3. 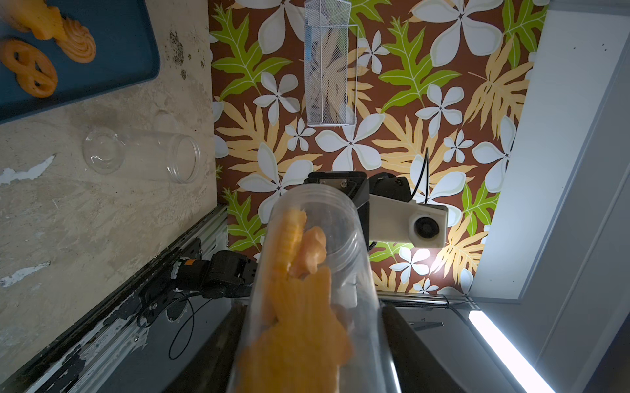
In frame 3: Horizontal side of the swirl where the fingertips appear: right
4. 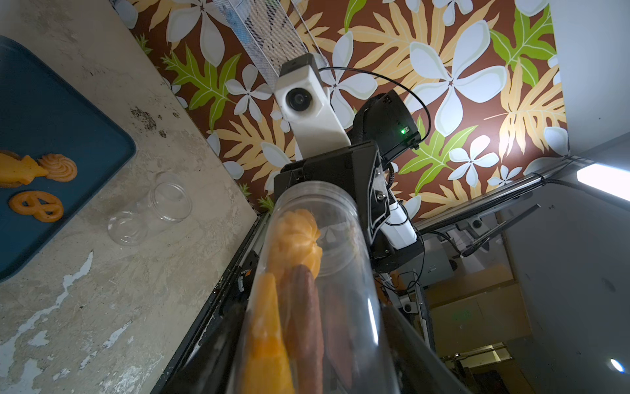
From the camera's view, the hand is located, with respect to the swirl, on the right.
